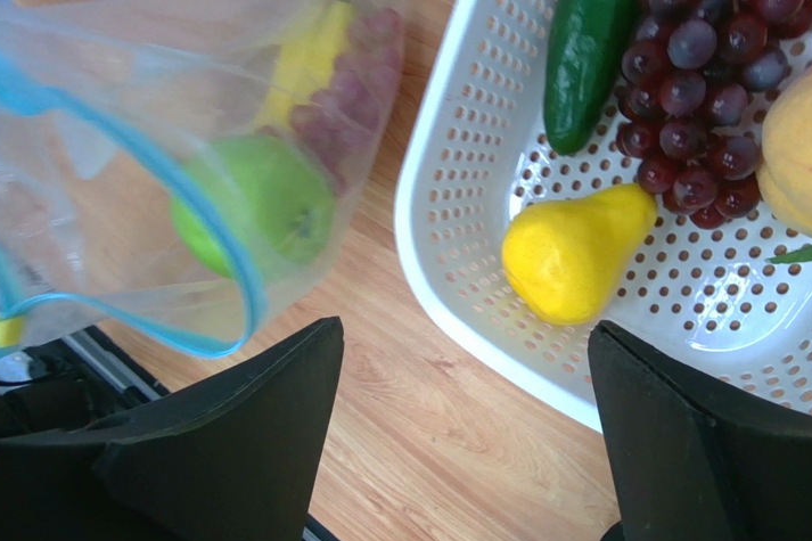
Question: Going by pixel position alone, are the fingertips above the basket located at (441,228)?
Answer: No.

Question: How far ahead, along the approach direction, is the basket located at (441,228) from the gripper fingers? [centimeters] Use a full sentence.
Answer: Along the gripper's pointing direction, the basket located at (441,228) lies ahead of the fingertips by 11.2 cm.

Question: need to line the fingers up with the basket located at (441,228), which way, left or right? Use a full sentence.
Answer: In the photo, the basket located at (441,228) is found to the left of the gripper.

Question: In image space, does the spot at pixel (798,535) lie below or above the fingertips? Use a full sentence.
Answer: In the shot, the spot at pixel (798,535) is below the fingertips.

